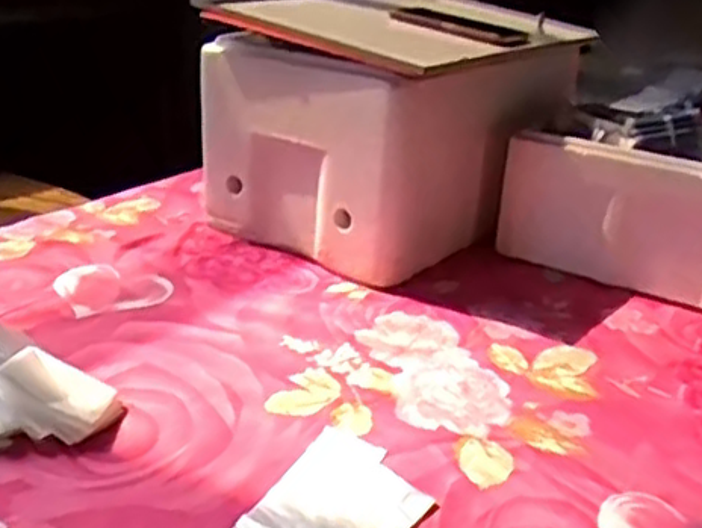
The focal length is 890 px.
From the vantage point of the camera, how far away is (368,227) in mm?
924

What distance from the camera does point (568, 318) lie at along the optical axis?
2.991 ft

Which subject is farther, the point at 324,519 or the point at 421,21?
the point at 421,21

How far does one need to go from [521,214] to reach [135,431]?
50.4 centimetres

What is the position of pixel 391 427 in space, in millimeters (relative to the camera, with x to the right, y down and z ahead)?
(33, 133, 726)

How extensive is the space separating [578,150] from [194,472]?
0.539 meters

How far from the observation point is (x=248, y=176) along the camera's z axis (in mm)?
1000

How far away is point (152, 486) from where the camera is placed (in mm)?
634

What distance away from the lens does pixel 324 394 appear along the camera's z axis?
0.760 m

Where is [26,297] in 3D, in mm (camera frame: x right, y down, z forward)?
(-322, 33, 880)

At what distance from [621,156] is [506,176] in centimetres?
13.5

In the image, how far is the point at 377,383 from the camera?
2.553 feet

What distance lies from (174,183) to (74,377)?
0.544 metres

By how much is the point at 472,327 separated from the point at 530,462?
0.216 meters

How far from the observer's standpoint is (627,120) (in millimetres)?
1041

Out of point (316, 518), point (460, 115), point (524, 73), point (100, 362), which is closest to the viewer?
point (316, 518)

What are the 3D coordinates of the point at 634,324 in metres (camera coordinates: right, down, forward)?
(0.287, 0.061, 0.909)

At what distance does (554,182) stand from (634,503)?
0.384 meters

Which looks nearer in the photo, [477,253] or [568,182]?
[568,182]

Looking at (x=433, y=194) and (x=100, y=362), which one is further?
(x=433, y=194)

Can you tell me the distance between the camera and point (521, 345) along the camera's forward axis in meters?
0.854

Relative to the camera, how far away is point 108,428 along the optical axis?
0.684 m

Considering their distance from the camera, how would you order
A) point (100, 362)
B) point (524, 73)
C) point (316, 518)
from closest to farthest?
point (316, 518) < point (100, 362) < point (524, 73)
